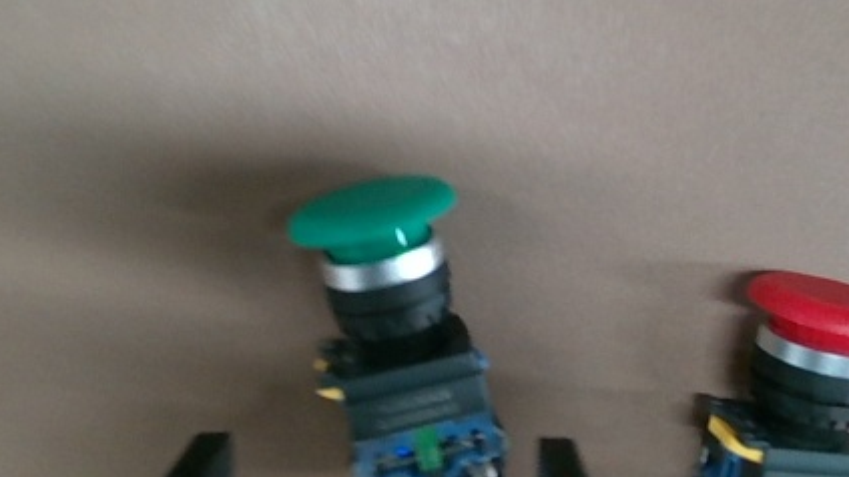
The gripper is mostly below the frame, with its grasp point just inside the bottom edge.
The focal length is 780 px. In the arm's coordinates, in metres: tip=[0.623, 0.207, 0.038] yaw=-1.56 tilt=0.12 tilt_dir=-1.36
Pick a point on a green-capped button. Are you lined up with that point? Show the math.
Green-capped button: pixel (380, 219)
Where the gripper would land: (386, 452)
Gap right in the picture ≈ 0.001 m
Gap up in the picture ≈ 0.053 m
Picture right, in the arm's axes = (cos(yaw), sin(yaw)) = (cos(-1.56), sin(-1.56)) = (0.011, -1.000)
Picture up, in the arm's axes = (-sin(yaw), cos(yaw)) = (1.000, 0.011)
Move = gap right · picture right + gap up · picture up = 0.001 · (0.011, -1.000) + 0.053 · (1.000, 0.011) = (0.053, 0.000) m
Target = tip + move = (0.623, 0.207) + (0.053, 0.000) = (0.676, 0.207) m
Length of the move = √(0.053² + 0.000²) = 0.053 m
Lined up (within 0.02 m)? 0.053 ≥ 0.02, so no
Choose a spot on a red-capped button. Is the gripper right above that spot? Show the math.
Red-capped button: pixel (829, 315)
Where the gripper would land: (386, 452)
Gap right in the picture ≈ 0.109 m
Gap up in the picture ≈ 0.026 m
Picture right, in the arm's axes = (cos(yaw), sin(yaw)) = (cos(-1.56), sin(-1.56)) = (0.011, -1.000)
Picture up, in the arm's axes = (-sin(yaw), cos(yaw)) = (1.000, 0.011)
Move = gap right · picture right + gap up · picture up = 0.109 · (0.011, -1.000) + 0.026 · (1.000, 0.011) = (0.027, -0.109) m
Target = tip + move = (0.623, 0.207) + (0.027, -0.109) = (0.650, 0.098) m
Length of the move = √(0.027² + (-0.109)²) = 0.112 m
Lined up (within 0.02 m)? 0.112 ≥ 0.02, so no
